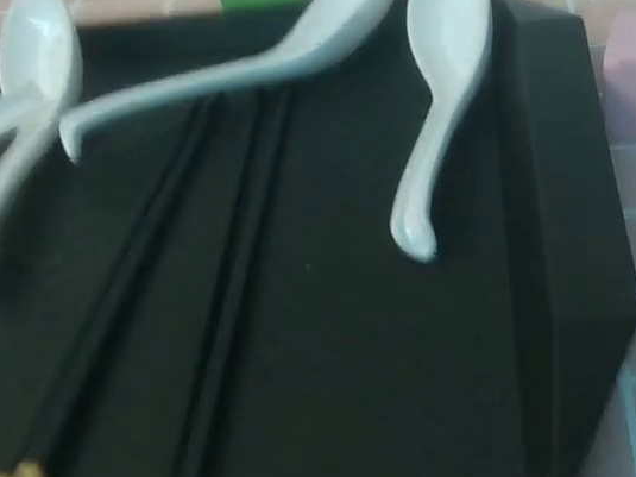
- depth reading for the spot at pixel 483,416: 0.300 metres.
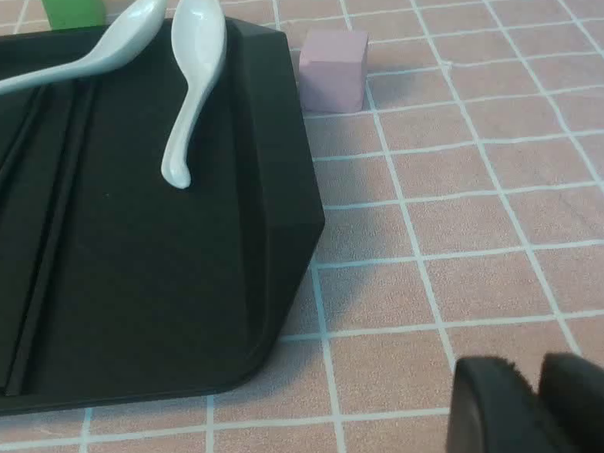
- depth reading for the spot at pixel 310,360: 0.279 metres.
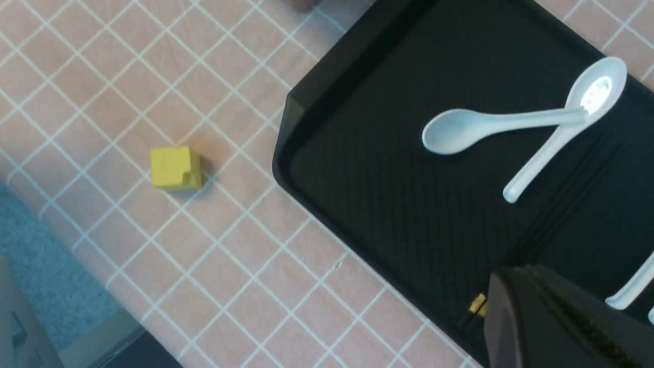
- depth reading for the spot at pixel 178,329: 0.419 metres.
